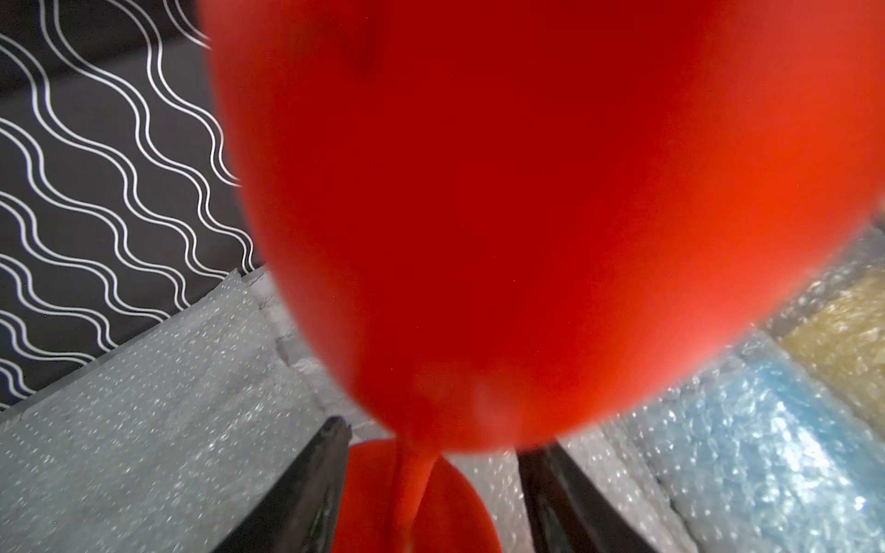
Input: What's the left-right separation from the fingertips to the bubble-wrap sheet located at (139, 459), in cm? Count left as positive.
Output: +24.8
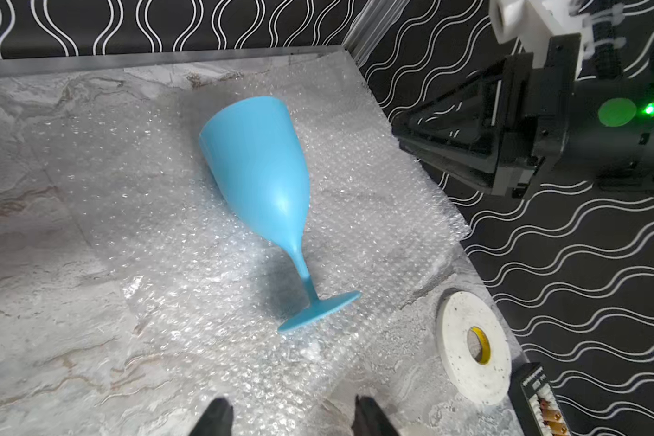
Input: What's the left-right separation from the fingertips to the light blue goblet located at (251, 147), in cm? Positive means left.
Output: +3.4
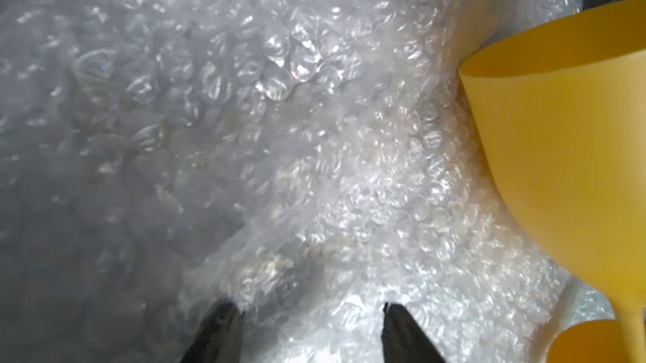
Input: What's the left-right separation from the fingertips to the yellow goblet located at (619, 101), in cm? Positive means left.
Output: -8.9
